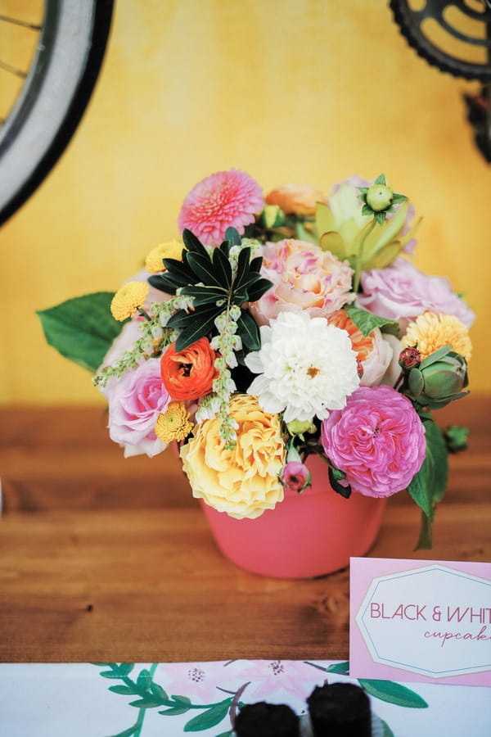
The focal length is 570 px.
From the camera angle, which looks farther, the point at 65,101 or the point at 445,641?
the point at 65,101

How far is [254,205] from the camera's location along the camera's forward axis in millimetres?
654

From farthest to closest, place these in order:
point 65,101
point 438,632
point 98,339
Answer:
1. point 65,101
2. point 98,339
3. point 438,632

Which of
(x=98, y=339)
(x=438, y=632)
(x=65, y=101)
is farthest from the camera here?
(x=65, y=101)

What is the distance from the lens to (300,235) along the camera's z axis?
0.76 m

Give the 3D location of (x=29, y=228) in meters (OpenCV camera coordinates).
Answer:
(-0.44, -0.29, 1.17)

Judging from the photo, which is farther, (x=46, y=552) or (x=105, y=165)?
(x=105, y=165)

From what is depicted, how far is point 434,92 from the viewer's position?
3.54 ft

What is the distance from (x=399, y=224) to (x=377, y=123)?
50 cm

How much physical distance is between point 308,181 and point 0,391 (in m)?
0.81

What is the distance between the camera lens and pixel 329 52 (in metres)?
1.07

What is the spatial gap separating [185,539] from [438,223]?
2.58 ft

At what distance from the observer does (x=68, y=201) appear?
1162 millimetres

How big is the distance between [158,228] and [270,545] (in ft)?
2.35

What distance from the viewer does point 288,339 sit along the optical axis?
0.54 m

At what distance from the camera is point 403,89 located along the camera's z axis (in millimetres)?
1077

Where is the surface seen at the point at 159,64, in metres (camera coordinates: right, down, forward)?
(-0.16, -0.58, 1.08)

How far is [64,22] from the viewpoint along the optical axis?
1018mm

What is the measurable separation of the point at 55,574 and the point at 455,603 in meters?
0.51

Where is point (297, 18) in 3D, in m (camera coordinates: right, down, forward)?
(0.10, -0.64, 1.05)

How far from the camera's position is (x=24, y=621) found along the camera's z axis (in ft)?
2.28

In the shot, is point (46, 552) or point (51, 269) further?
point (51, 269)

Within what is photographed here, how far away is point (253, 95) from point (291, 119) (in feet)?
0.28
